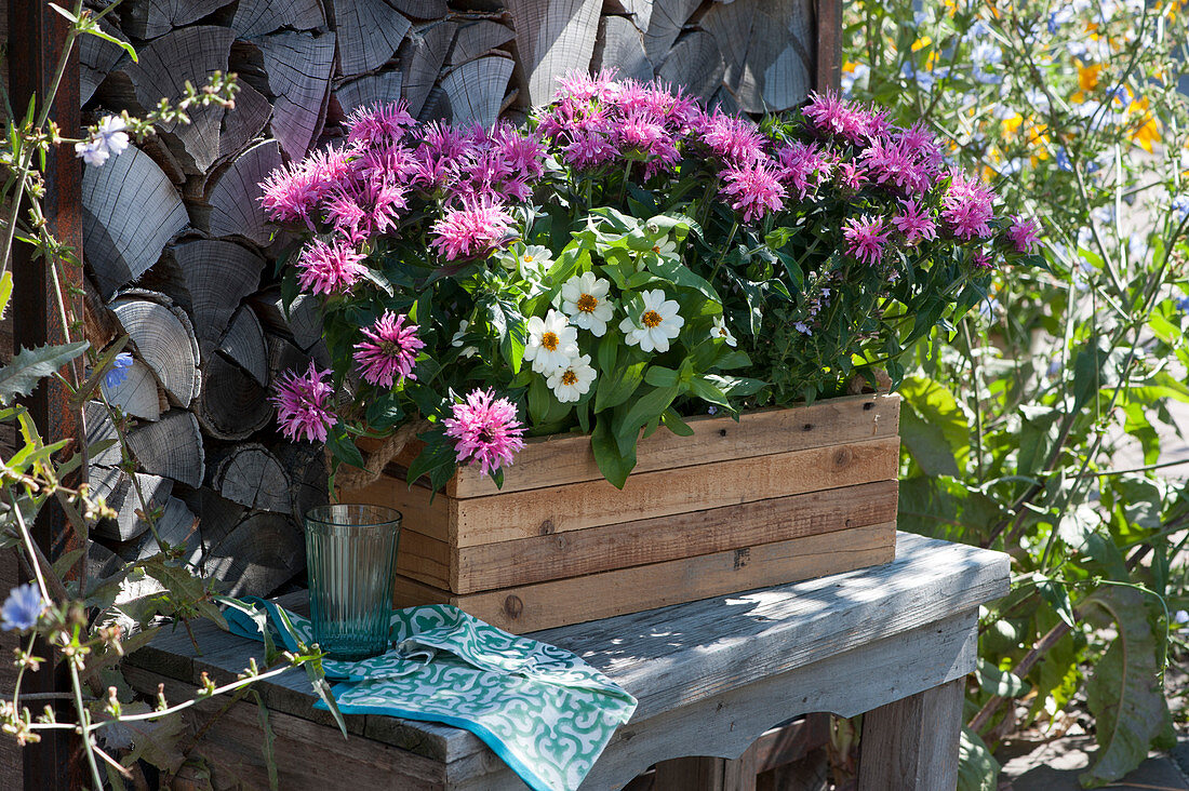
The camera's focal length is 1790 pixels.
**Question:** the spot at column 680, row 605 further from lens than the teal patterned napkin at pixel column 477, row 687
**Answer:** Yes.

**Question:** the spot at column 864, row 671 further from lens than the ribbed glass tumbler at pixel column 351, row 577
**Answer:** Yes.

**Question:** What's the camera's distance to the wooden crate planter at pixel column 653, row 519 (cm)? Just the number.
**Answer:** 141.4

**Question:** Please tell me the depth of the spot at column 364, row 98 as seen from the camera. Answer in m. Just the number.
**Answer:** 1.436

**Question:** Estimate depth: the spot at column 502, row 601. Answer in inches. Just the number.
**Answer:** 52.8

